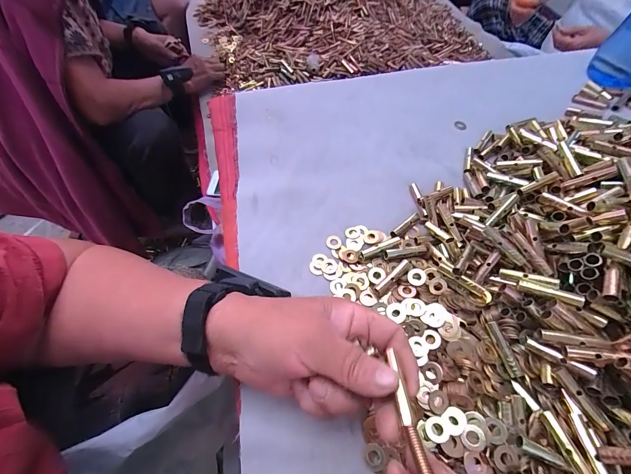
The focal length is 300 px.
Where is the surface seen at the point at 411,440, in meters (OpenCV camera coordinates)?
(0.051, 0.108, 0.161)

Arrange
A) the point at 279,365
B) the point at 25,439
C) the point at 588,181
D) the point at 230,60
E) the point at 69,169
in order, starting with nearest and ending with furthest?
the point at 279,365
the point at 25,439
the point at 588,181
the point at 69,169
the point at 230,60

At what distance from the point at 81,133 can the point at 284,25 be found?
0.635 meters

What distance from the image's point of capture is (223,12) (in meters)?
0.958

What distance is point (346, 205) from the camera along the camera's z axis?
13.53 inches

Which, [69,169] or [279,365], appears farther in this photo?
[69,169]

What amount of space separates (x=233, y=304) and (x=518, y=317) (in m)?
0.232

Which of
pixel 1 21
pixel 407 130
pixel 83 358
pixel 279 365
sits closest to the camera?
pixel 279 365

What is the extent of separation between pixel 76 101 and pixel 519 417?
2.620ft

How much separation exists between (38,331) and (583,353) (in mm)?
414

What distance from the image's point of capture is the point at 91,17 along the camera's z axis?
671 mm

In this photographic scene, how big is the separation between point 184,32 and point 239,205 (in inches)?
45.48

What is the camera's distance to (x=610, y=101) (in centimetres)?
44.6

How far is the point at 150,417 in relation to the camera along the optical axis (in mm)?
306

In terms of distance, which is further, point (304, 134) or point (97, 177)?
point (97, 177)

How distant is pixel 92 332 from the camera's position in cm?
24.2

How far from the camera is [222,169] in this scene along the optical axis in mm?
378

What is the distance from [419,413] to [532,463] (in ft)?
0.253

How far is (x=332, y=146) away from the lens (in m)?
0.378

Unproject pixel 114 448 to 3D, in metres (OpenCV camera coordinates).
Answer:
(-0.196, 0.206, 0.295)

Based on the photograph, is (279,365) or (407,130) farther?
(407,130)

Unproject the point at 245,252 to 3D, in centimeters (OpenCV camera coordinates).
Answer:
(-7.2, 1.6, 31.2)

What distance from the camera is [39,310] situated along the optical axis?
0.763 ft
